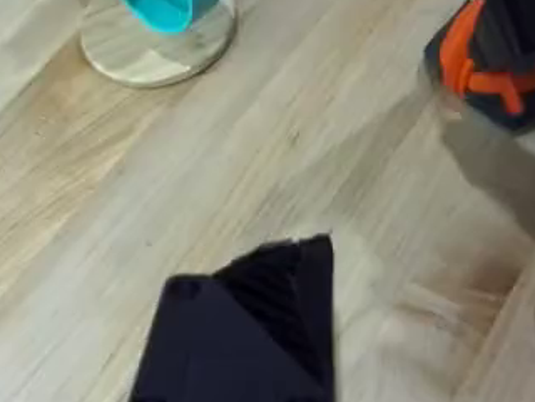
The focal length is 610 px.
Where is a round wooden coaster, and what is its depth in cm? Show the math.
Location: (144, 57)
Edge pixels: (80, 29), (230, 40)
Span in the image = √((230 - 80)² + (40 - 29)²) = 150 px
Actual span ≈ 10.1 cm
Depth = focal length · actual span / span in the image = 610 · 10.1 / 150 = 41.1 cm
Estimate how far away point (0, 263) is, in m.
0.34
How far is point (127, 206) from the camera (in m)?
0.35
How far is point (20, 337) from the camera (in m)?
0.32
